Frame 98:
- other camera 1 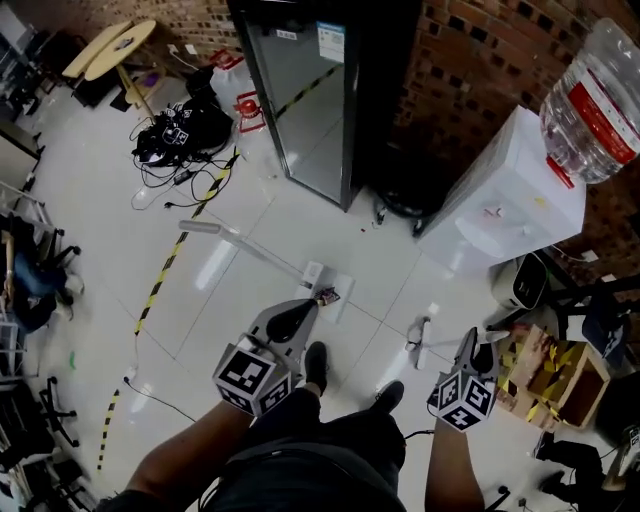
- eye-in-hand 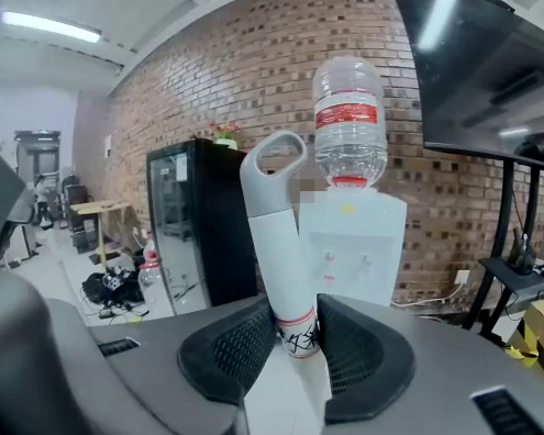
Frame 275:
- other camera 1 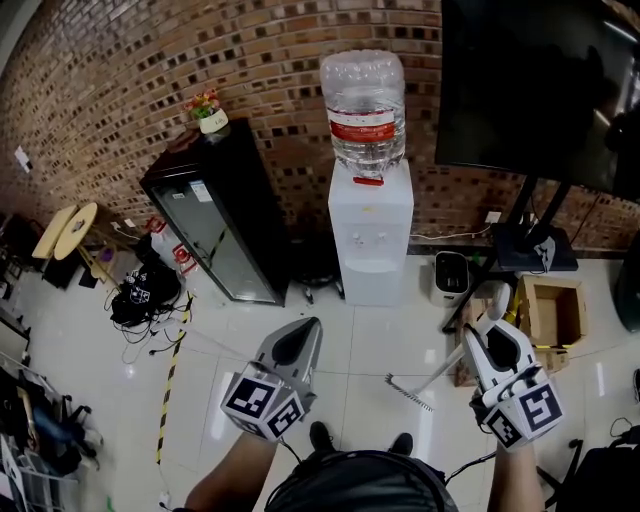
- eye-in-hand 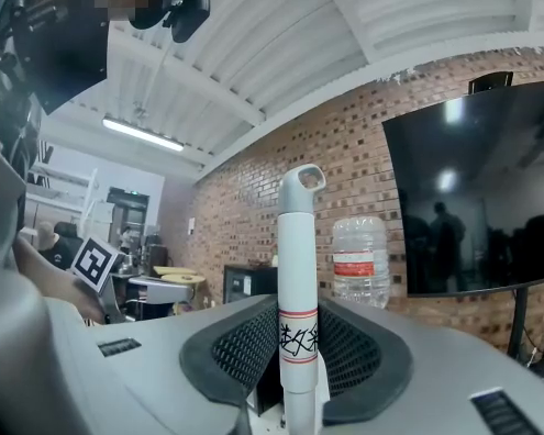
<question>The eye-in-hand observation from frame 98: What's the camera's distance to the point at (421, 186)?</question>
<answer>622 millimeters</answer>
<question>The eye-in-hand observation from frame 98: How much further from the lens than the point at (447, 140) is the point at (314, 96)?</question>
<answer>220 millimeters</answer>
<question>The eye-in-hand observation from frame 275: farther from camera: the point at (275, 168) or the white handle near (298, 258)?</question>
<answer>The point at (275, 168)</answer>
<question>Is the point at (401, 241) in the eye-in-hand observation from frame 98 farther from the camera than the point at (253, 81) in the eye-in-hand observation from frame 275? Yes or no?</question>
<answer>No</answer>
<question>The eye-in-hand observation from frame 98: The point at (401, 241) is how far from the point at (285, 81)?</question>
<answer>1006 millimeters</answer>
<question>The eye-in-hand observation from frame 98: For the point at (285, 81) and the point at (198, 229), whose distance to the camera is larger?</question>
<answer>The point at (285, 81)</answer>
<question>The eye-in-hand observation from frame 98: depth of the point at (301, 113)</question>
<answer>800 millimeters</answer>
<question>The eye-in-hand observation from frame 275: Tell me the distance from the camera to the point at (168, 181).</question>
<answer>5443 millimeters</answer>
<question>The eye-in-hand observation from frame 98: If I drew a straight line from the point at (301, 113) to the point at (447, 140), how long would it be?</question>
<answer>715 millimeters</answer>
